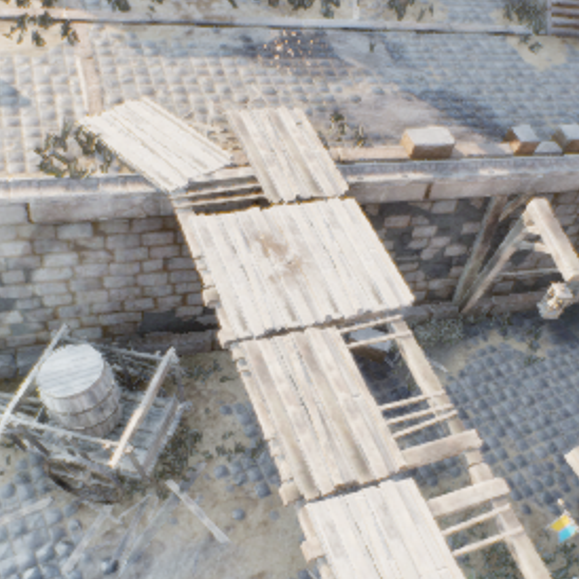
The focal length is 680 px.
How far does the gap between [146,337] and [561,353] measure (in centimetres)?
817

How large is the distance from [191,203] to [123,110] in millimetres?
2230

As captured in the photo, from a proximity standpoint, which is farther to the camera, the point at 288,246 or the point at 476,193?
the point at 476,193

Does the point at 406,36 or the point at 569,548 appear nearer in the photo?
the point at 569,548

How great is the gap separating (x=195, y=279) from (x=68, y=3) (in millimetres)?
5371

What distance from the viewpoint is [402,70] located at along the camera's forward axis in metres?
12.9

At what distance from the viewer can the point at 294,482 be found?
6.83 meters

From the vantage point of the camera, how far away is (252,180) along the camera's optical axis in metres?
9.96

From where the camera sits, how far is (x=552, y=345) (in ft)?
44.6

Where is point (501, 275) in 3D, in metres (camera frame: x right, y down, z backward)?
(4.17, -0.19, -13.22)

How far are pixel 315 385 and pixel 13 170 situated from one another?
5131 millimetres

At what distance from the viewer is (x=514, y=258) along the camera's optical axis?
516 inches

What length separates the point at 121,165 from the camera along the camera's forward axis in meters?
9.85

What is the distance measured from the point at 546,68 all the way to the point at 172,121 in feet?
26.2

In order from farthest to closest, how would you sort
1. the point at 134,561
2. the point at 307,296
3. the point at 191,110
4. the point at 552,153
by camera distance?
the point at 552,153 → the point at 191,110 → the point at 134,561 → the point at 307,296

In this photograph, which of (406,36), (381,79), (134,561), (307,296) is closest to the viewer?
(307,296)

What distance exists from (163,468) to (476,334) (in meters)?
6.83

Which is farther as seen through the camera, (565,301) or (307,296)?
(565,301)

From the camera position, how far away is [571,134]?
1182 cm

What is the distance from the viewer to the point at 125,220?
393 inches

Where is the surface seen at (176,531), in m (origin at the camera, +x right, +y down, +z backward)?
(-1.67, 3.63, -9.75)

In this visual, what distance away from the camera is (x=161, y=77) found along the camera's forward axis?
11407mm

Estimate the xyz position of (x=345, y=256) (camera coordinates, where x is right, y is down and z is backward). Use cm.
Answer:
(76, -38, -907)
